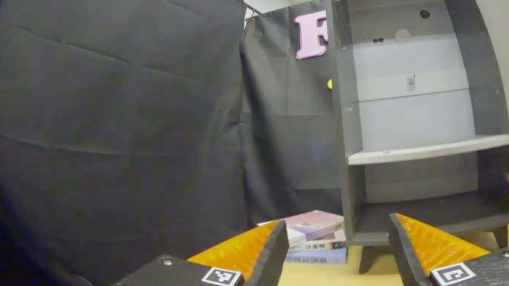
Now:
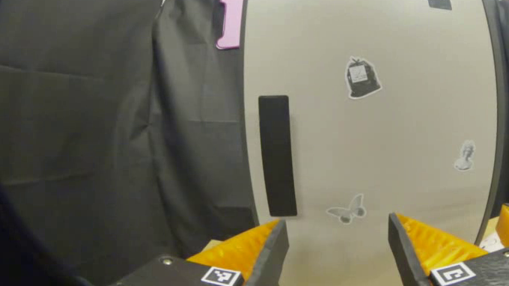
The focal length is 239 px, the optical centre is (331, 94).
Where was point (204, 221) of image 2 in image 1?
[280, 203]
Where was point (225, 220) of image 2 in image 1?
[300, 201]
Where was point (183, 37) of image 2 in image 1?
[266, 52]
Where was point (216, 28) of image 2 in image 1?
[294, 43]
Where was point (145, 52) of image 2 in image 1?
[235, 64]
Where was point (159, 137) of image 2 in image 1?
[248, 131]
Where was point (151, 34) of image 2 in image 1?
[238, 50]
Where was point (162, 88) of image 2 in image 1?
[252, 92]
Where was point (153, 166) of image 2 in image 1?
[239, 156]
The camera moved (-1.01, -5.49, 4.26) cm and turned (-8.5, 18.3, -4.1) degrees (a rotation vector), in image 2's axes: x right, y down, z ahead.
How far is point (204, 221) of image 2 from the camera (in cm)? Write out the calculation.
Same point in image 1: (280, 203)
Lens distortion: too large to triangulate
Estimated depth ~ 21.8 cm
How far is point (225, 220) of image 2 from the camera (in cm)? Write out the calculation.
Same point in image 1: (300, 201)
Lens distortion: too large to triangulate
Estimated depth ~ 22.1 cm
